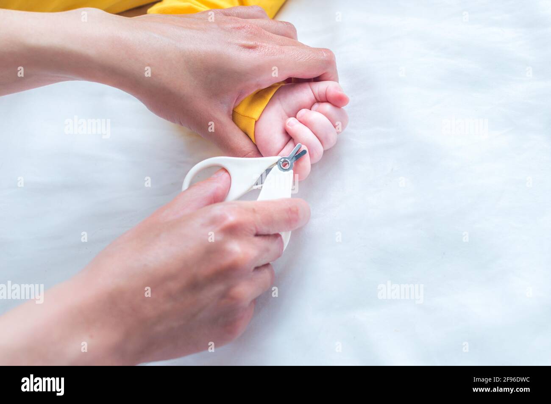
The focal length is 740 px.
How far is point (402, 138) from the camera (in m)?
0.47
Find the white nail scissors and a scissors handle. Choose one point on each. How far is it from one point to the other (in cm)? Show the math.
White nail scissors: at (252, 176), depth ~ 43.6 cm
Scissors handle: at (236, 171), depth ~ 43.5 cm
Gap across the image ~ 1.0 cm
Depth gap = 43.6 - 43.5 = 0.1 cm
Distance = sqrt(gap across the image**2 + depth gap**2) = sqrt(1.0**2 + 0.1**2) = 1.0 cm
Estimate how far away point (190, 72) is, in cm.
43.6
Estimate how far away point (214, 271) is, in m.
0.39
